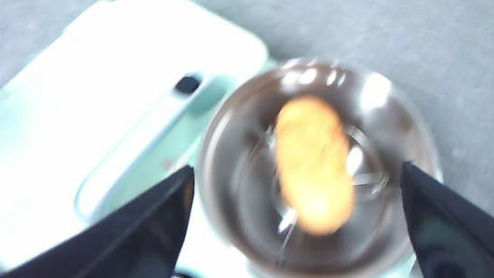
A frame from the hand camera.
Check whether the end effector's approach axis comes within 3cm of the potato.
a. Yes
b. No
b. No
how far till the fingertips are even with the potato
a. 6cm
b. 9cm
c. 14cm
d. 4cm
c. 14cm
